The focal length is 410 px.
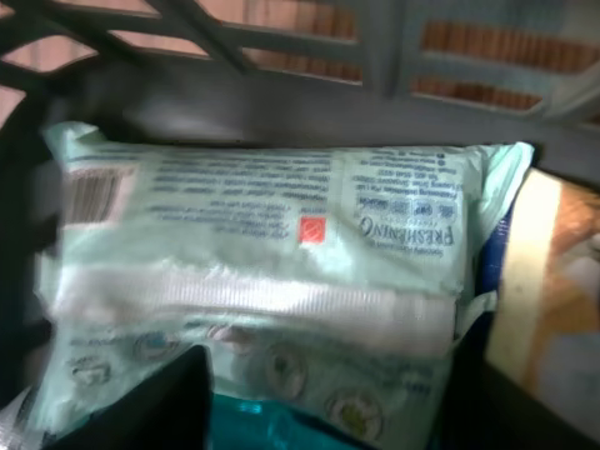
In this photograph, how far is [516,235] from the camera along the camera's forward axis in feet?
0.315

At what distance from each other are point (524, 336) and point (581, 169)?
0.139ft

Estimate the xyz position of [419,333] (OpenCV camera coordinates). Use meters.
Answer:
(0.026, 0.024, 0.087)

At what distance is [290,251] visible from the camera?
0.306 feet

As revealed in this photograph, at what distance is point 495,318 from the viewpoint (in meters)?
0.097

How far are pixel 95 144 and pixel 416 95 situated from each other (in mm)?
85

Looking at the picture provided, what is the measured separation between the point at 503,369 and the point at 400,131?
64 mm

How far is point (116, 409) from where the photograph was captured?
0.223 ft

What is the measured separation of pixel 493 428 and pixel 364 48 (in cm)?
6.7

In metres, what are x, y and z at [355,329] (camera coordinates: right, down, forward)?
(0.012, 0.023, 0.089)

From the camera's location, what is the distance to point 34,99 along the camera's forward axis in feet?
0.379

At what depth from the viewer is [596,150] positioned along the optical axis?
0.089 meters

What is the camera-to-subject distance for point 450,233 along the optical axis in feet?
0.301

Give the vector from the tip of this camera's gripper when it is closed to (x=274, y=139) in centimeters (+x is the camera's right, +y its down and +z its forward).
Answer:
(-1.2, -5.8, 1.8)

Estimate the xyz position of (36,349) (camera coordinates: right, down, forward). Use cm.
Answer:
(-9.0, 4.3, 14.4)

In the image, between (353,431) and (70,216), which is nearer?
(353,431)

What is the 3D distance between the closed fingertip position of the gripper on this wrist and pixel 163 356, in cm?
3.8

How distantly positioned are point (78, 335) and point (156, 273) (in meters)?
0.025

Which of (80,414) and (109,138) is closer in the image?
(80,414)

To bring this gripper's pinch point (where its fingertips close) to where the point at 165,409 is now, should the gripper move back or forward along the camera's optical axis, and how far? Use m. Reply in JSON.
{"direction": "back", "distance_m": 0.021}

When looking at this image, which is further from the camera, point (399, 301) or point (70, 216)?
point (70, 216)

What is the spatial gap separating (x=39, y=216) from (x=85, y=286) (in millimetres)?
48

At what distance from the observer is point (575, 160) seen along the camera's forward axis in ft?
0.300

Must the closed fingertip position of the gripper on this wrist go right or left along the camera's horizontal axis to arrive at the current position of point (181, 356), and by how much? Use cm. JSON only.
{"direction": "left", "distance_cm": 3.0}

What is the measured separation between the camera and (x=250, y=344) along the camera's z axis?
3.65 inches
